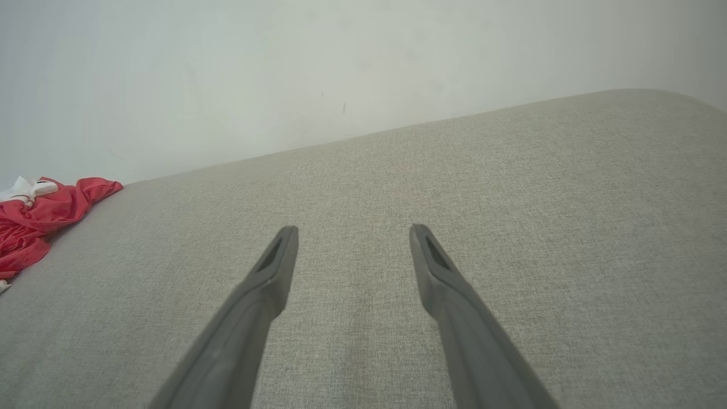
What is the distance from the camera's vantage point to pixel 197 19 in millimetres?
462

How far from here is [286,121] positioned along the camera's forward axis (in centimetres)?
56.3

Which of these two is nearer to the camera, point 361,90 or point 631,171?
point 631,171

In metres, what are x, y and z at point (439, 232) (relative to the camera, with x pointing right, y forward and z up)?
(0.058, 0.216, -0.005)

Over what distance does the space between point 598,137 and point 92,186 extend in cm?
73.6

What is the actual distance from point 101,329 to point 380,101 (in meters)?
0.505

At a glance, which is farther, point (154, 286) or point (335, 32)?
point (335, 32)

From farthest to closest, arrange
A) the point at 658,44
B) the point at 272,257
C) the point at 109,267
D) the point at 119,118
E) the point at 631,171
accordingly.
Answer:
1. the point at 119,118
2. the point at 658,44
3. the point at 109,267
4. the point at 631,171
5. the point at 272,257

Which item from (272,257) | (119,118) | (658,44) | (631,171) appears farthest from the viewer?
(119,118)

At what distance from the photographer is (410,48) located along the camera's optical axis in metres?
0.463

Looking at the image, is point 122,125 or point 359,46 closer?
point 359,46

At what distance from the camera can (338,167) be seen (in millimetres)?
333

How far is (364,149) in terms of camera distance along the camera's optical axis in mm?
365

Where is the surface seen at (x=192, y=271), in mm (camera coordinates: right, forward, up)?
(-156, 249, -42)

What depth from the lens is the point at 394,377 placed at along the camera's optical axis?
15.2 cm

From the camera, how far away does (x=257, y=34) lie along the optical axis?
0.471m

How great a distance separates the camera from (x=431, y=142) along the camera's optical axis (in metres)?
0.329

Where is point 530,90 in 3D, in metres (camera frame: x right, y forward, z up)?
(0.293, 0.483, 0.239)

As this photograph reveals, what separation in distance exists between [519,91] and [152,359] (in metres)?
0.617

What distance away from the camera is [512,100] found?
498 millimetres

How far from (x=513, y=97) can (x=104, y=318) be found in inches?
25.25

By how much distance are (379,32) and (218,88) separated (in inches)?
12.63

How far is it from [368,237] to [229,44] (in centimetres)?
48.2
